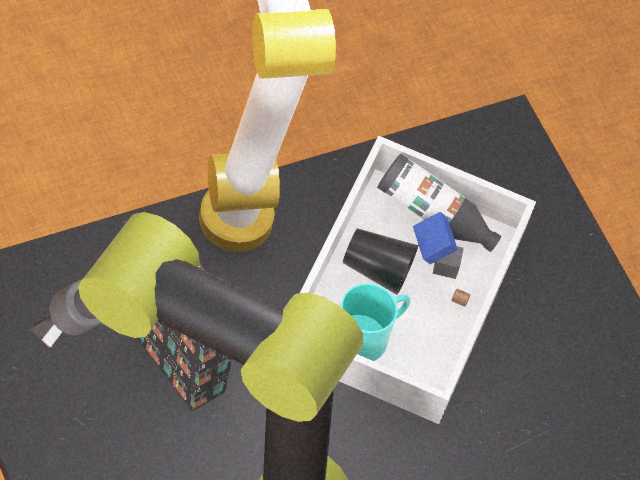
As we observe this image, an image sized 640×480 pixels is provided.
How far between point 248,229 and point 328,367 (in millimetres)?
732

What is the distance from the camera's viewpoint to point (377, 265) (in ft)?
11.678

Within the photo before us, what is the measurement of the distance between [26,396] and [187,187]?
1.116 metres

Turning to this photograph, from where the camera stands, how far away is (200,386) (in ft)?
11.182

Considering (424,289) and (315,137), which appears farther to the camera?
(315,137)

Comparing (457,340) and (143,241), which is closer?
(143,241)

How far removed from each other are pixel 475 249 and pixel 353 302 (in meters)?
0.243

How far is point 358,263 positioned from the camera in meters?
3.571

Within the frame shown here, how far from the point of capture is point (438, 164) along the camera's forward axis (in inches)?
144.06

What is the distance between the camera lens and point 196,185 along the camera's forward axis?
14.765ft

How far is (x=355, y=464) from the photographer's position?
3.454m

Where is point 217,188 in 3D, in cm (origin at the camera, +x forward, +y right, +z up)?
(350.3, -14.9, 7.5)

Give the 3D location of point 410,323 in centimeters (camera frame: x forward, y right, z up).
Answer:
(358.8, 13.5, -12.5)

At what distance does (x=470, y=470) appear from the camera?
3474 millimetres

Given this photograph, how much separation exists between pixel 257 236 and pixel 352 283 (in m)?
0.160

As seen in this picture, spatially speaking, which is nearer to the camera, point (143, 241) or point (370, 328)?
point (143, 241)

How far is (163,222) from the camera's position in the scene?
3003 mm
